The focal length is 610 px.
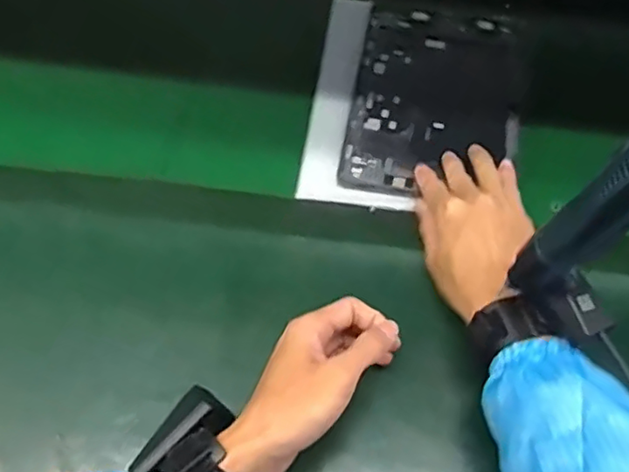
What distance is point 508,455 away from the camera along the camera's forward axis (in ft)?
1.193

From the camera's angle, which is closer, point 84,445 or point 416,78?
point 84,445

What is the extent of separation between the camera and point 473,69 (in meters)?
0.648

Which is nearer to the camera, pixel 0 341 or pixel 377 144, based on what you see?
pixel 0 341

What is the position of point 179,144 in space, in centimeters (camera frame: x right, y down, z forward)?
(-12.2, -8.2, 60.1)

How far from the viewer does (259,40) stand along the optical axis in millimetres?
804

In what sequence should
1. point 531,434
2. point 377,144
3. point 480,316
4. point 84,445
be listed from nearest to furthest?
point 531,434 < point 480,316 < point 84,445 < point 377,144

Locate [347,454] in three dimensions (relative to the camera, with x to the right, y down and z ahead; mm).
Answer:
(25, 163, 446)

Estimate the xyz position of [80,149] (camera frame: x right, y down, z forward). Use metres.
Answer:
(-0.213, -0.078, 0.613)

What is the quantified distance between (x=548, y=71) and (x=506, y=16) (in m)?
0.099

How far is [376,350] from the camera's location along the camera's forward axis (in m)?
0.394

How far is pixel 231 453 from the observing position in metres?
0.359

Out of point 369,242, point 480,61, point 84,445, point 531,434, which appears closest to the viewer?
point 531,434

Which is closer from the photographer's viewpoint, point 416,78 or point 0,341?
point 0,341

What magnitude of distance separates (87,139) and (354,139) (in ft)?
0.810

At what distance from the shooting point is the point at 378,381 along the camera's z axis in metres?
0.474

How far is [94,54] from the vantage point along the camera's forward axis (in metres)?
0.822

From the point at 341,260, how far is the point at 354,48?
0.849 ft

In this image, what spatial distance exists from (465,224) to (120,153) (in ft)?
1.082

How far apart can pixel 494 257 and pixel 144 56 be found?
0.562 m

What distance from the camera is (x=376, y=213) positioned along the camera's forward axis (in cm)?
53.8

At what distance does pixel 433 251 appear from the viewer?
1.595 feet

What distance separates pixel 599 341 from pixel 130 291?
1.193 ft
